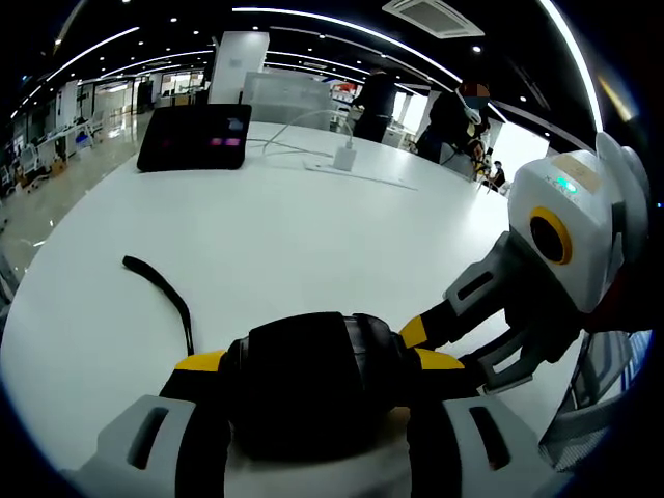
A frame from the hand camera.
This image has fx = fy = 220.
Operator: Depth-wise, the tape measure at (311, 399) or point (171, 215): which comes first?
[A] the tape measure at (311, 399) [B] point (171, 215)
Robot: [A]
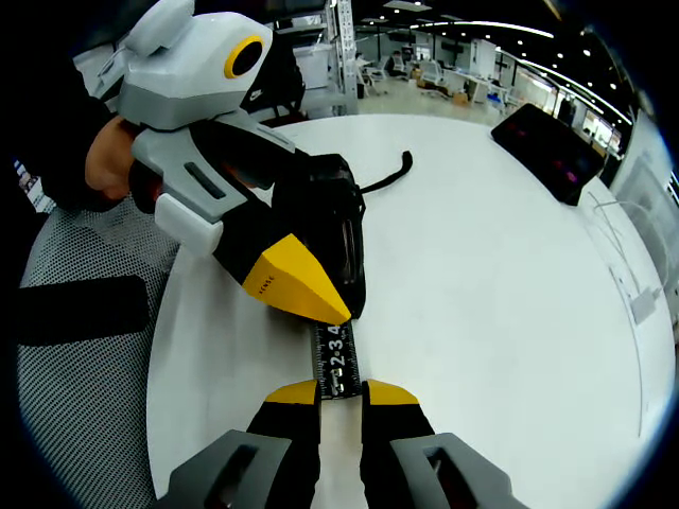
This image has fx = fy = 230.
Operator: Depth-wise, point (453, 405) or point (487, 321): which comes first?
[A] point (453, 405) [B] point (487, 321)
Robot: [A]
